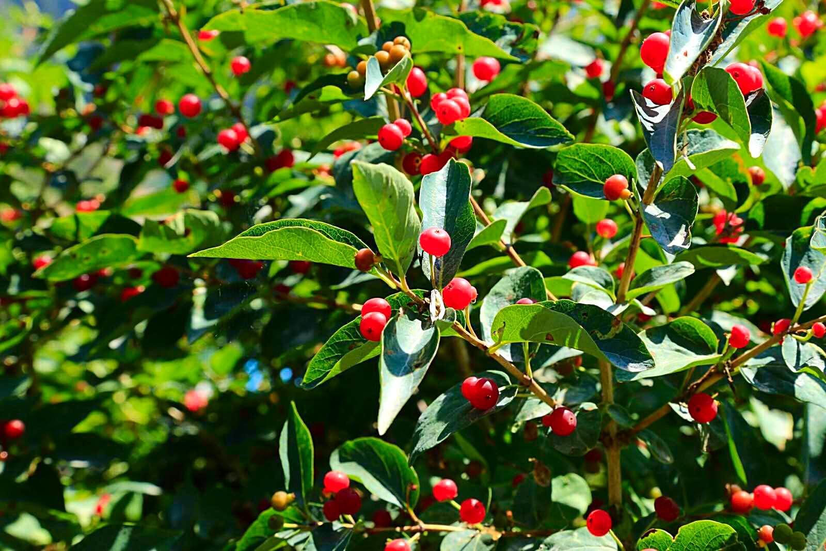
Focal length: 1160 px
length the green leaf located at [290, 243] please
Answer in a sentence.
The estimated length of the green leaf located at [290, 243] is 4.7 centimetres.
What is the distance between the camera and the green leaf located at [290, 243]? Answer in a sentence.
The camera is separated from the green leaf located at [290, 243] by 31.4 centimetres.
